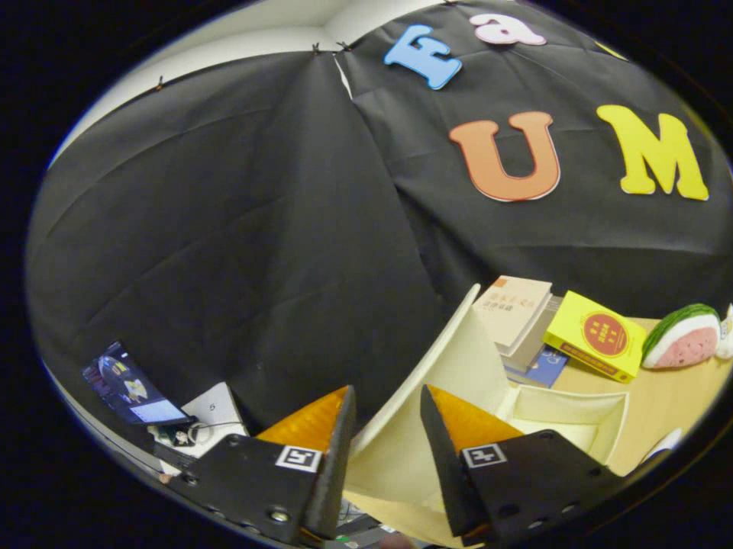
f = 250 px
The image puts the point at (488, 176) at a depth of 55.8 centimeters.
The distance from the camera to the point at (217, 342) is 56.7 centimeters.
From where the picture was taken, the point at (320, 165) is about 64.3 centimeters away.
